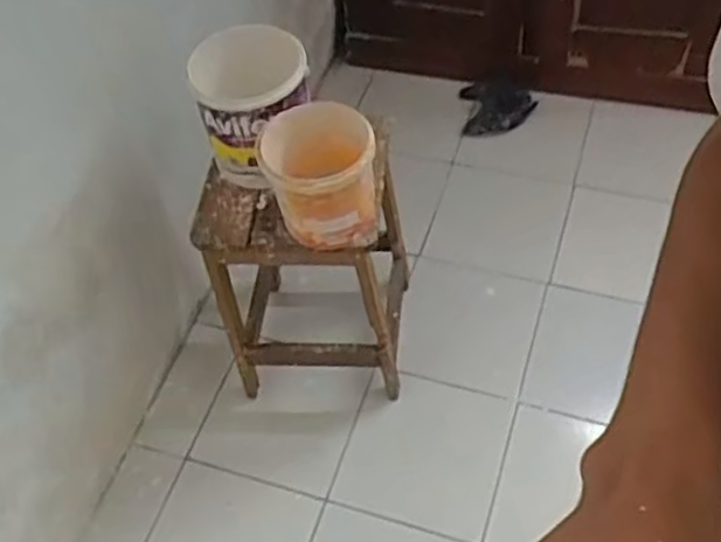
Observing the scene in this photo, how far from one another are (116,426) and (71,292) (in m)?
0.342

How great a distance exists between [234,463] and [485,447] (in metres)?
0.495

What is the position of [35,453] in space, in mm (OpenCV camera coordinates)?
(-532, 299, 1322)

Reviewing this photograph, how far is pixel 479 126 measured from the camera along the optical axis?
2083 millimetres

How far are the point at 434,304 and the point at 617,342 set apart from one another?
0.391 metres

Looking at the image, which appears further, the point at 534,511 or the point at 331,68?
the point at 331,68

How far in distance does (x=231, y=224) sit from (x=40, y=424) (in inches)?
18.01

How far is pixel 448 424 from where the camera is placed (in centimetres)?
158.5

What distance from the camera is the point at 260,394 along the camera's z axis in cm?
164.3

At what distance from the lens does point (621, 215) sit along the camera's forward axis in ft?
6.065

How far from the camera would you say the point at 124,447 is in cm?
155.7

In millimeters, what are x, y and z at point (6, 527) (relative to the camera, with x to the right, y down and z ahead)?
(-560, 406, 1279)

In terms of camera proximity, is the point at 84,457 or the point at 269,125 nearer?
the point at 269,125

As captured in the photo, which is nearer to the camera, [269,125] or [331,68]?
[269,125]

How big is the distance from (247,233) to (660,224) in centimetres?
101.8

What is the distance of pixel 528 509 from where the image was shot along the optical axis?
1498 millimetres

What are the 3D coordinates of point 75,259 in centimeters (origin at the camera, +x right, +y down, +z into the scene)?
(-45.8, -1.8, 129.8)

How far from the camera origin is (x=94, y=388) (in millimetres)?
1461

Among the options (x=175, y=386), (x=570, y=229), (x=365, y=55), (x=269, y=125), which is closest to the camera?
(x=269, y=125)

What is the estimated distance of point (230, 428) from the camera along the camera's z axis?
1622mm

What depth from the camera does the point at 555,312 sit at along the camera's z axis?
5.615 ft

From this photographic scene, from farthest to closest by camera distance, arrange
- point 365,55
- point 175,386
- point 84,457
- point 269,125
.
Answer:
point 365,55 > point 175,386 > point 84,457 > point 269,125

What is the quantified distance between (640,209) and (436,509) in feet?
2.783
